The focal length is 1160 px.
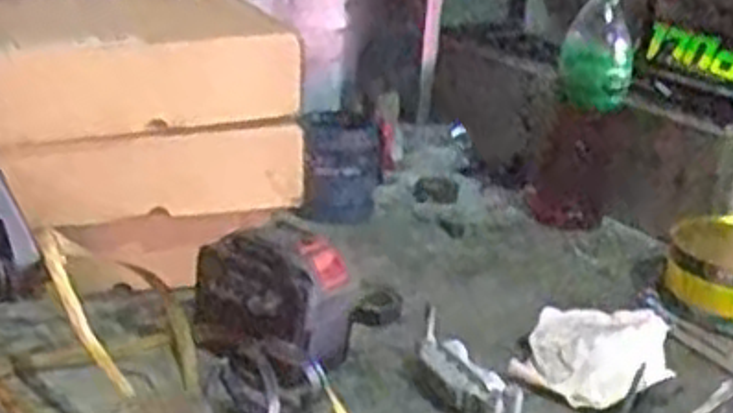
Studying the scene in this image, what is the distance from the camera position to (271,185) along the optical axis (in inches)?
42.19

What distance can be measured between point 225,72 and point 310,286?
0.701 ft

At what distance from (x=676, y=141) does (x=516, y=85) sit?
297 mm

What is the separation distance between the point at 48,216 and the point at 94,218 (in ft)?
0.124

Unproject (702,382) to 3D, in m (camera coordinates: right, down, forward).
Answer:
(0.281, 0.147, 0.948)

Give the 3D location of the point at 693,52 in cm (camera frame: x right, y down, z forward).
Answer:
(42.2, -19.9, 148.1)

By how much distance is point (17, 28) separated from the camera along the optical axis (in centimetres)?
114.6

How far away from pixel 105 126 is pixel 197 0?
0.273 metres

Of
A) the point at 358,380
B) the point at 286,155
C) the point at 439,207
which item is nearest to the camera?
the point at 358,380

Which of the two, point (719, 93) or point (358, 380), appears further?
point (719, 93)

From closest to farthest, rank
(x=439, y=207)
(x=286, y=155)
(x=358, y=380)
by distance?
(x=358, y=380) < (x=286, y=155) < (x=439, y=207)

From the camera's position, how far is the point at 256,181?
41.96 inches

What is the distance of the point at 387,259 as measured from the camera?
1.128 meters

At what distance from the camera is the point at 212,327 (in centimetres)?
91.7

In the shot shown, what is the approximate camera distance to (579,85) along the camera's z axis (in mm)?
1267

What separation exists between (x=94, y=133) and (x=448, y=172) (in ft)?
1.765

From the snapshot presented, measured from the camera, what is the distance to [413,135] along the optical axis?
4.669ft

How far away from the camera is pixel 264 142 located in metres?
1.050

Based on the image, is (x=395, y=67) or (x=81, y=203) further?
(x=395, y=67)

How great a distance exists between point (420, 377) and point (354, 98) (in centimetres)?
70.2

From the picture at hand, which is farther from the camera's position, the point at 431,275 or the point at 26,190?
the point at 431,275

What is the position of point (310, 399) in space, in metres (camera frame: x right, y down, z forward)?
(-0.042, 0.145, 0.875)

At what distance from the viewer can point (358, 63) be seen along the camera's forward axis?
1543 millimetres
